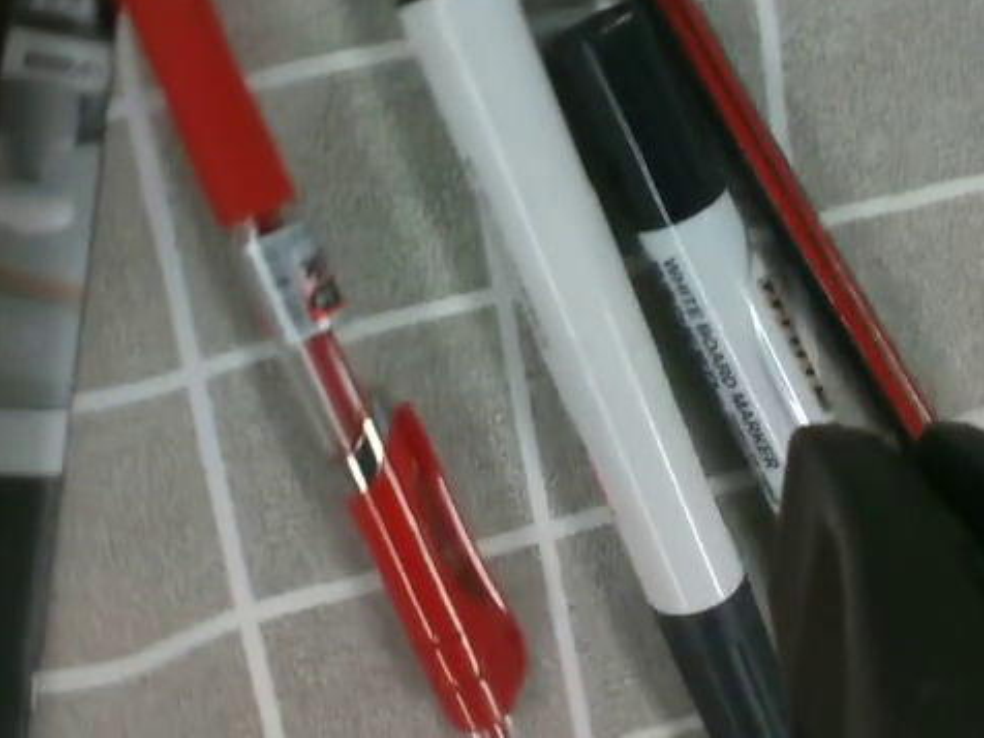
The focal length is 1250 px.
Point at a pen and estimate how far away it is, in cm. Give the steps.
Location: (470, 36)
Opposite edges: (544, 356), (642, 318)
Size in pixels = √((642 − 544)² + (356 − 318)²) = 105 px
Physical size ≈ 1.5 cm
Depth = focal length × physical size / size in pixels = 1250 × 1.5 / 105 = 17.9 cm
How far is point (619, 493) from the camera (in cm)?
18.6
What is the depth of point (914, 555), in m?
0.083
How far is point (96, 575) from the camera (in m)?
0.185
